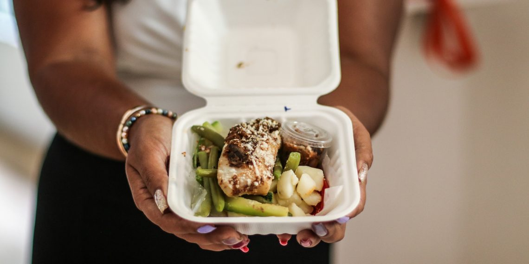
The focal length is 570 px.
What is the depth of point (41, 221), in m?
0.77
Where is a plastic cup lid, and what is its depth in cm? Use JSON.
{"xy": [306, 134], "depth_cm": 58.2}
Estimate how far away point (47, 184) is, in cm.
77.6
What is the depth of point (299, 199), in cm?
54.7
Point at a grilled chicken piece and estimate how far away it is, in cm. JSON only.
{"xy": [249, 157], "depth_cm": 54.8}
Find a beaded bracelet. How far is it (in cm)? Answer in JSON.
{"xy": [132, 120], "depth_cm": 64.5}
